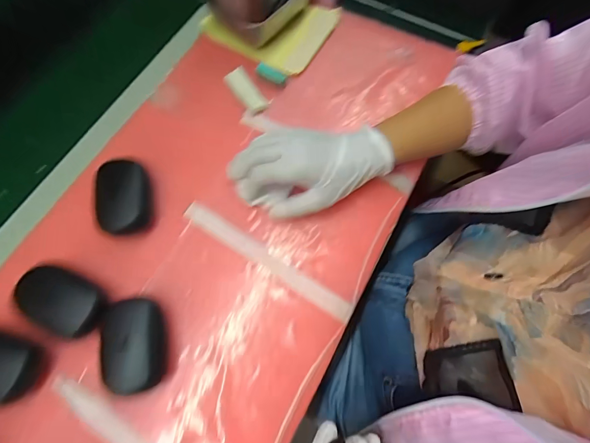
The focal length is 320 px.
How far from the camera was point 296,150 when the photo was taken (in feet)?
1.063

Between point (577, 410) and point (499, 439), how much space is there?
0.042 metres

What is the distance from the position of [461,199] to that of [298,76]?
0.252 meters

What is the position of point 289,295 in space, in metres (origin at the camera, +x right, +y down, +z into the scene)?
(-0.006, 0.076, 0.327)

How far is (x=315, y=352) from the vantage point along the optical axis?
0.311 m

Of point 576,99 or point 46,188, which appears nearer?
point 576,99

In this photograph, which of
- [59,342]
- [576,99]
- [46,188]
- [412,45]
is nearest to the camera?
[576,99]

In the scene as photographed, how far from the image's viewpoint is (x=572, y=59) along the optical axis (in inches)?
10.39

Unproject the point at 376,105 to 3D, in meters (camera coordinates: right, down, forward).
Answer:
(0.104, -0.148, 0.408)

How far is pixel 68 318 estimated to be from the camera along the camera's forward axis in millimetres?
297

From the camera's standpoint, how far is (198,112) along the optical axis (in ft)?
1.297

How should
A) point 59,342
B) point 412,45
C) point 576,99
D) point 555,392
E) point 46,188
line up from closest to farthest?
point 555,392 → point 576,99 → point 59,342 → point 46,188 → point 412,45

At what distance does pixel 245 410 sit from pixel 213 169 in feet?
0.831

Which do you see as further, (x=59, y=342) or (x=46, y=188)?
(x=46, y=188)

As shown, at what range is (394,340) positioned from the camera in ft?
1.189

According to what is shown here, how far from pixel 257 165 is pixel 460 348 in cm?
23.9

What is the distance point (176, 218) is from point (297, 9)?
324 mm

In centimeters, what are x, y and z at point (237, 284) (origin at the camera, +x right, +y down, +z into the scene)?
(-6.0, 6.5, 33.0)

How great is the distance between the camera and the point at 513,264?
0.215 metres

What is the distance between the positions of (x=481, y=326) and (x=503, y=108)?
0.226 metres

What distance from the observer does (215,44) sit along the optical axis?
42.7 centimetres

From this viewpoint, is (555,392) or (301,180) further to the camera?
(301,180)

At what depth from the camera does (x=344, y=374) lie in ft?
1.356
